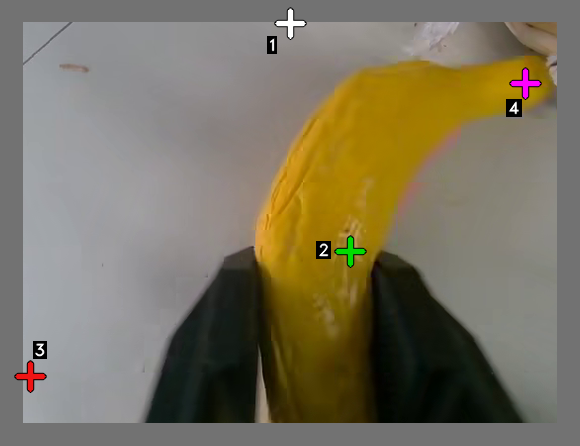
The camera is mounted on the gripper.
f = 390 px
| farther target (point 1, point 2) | point 1 |
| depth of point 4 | 110 mm |
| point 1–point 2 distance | 89 mm |
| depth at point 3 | 108 mm |
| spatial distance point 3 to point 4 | 163 mm |
